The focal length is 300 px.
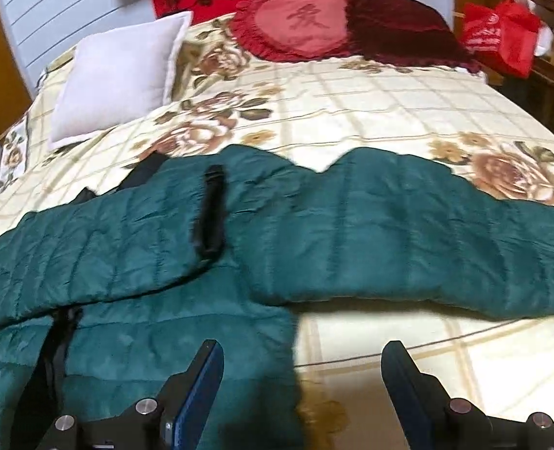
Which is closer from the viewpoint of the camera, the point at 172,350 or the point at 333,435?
the point at 333,435

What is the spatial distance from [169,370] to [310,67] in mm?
848

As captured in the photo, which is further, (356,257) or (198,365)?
(356,257)

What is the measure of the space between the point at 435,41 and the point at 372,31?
0.235 m

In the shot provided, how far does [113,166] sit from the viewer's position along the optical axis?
1.638 ft

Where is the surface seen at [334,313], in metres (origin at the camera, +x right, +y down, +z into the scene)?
(0.044, 0.068, 0.221)

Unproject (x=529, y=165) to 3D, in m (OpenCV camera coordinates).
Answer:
(0.361, -0.104, 0.317)

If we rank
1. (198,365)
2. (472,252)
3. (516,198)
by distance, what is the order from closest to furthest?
(198,365)
(472,252)
(516,198)

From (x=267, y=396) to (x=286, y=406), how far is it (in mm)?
14

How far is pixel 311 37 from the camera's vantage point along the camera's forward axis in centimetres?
84.3

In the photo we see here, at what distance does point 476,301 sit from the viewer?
171 millimetres

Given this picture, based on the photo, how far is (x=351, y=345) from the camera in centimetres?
20.0

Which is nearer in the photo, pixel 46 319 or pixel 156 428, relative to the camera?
pixel 156 428

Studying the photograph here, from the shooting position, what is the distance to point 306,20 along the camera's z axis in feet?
2.728

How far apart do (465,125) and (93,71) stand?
2.989 ft

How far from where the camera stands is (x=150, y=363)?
191mm

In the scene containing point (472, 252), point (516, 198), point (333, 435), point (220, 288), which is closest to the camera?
point (333, 435)

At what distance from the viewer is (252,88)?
24.80 inches

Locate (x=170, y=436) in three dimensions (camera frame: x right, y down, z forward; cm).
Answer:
(-2.9, 5.3, 6.0)

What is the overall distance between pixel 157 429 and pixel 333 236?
0.493ft

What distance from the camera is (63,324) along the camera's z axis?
0.738ft

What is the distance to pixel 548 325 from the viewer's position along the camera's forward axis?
164 millimetres

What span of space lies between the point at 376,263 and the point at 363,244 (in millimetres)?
15
